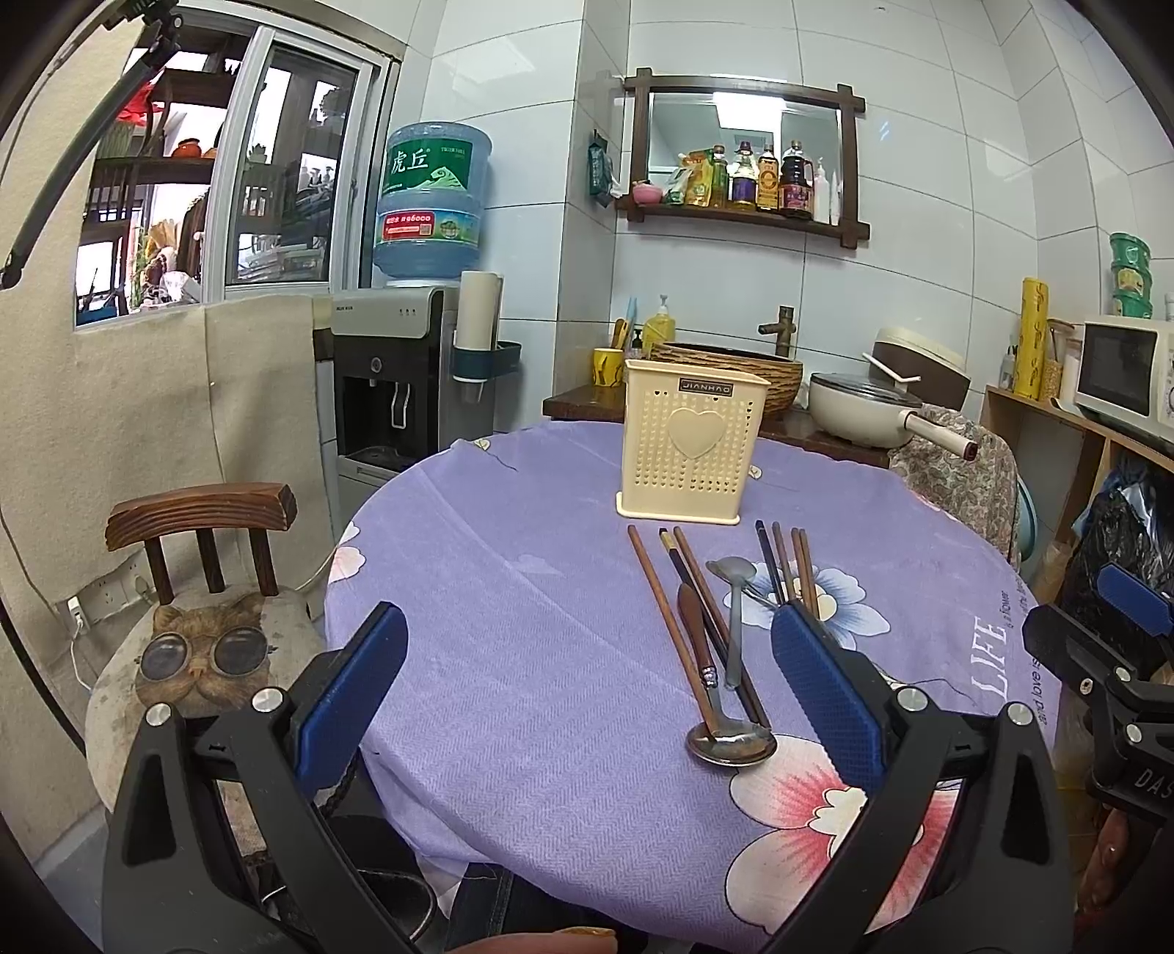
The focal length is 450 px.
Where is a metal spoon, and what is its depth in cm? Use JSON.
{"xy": [735, 571], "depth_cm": 35.8}
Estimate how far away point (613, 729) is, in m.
0.210
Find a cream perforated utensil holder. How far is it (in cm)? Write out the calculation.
Pixel: (690, 422)
Edge pixels: (624, 437), (752, 449)
Size in pixels = √((752 - 624)² + (449 - 437)²) = 129 px
Physical size ≈ 13.0 cm
Distance from the camera = focal length · physical size / size in pixels = 450 · 13.0 / 129 = 45.3 cm
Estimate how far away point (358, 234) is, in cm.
95.4
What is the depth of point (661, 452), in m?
0.438
